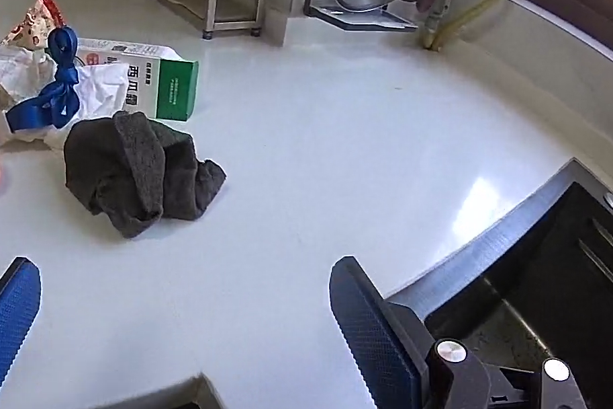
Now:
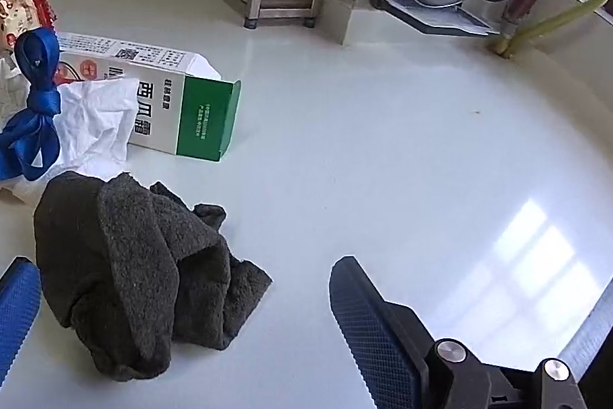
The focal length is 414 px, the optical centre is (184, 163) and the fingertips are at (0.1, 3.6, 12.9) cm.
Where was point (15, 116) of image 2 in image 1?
[46, 86]
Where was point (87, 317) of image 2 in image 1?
[106, 191]
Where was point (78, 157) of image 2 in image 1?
[89, 115]
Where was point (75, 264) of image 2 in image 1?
[97, 163]
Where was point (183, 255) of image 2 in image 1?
[167, 144]
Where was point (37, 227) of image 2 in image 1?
[66, 153]
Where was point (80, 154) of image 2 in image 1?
[90, 113]
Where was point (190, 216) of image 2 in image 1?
[170, 129]
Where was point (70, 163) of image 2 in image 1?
[84, 117]
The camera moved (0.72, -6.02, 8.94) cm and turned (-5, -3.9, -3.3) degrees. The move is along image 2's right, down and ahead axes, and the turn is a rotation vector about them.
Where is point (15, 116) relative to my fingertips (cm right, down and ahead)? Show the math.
Match in image 1: (46, 86)
Lens distortion: small
With the camera's turn undone = (46, 86) rotated by (5, 3.9, 3.3) degrees = (80, 43)
Shift in y = 43 − 116 = -73 px
Pixels from centre = 43 − 163 = -120 px
Depth = (focal length × move down − pixels from centre × move ahead) / shift = (414 × (-6.02) − (-120) × 8.94) / (-73) = (-2492.28 − (-1072.8)) / (-73) = -1419.48 / (-73) = 19.4 cm
Right of the camera ≈ -8.5 cm
Down from the camera ≈ -2.3 cm
Offset = (right, down, depth) − fingertips = (-8.5, -2.3, 19.4) − (0.1, 3.6, 12.9) = (-8.6, -5.9, 6.5) cm
Would closing now pinch that exact spot? no
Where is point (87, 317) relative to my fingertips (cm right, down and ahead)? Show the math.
Match in image 1: (106, 191)
Lens distortion: noticeable, but triangulation still works here
With the camera's turn undone = (106, 191) rotated by (5, 3.9, 3.3) degrees = (135, 151)
Shift in y = 151 − 317 = -166 px
Pixels from centre = 151 − 163 = -12 px
Depth = (focal length × move down − pixels from centre × move ahead) / shift = (414 × (-6.02) − (-12) × 8.94) / (-166) = (-2492.28 − (-107.28)) / (-166) = -2385 / (-166) = 14.4 cm
Right of the camera ≈ -3.6 cm
Down from the camera ≈ 5.7 cm
Offset = (right, down, depth) − fingertips = (-3.6, 5.7, 14.4) − (0.1, 3.6, 12.9) = (-3.7, 2.1, 1.5) cm
Would closing now pinch that exact spot? no
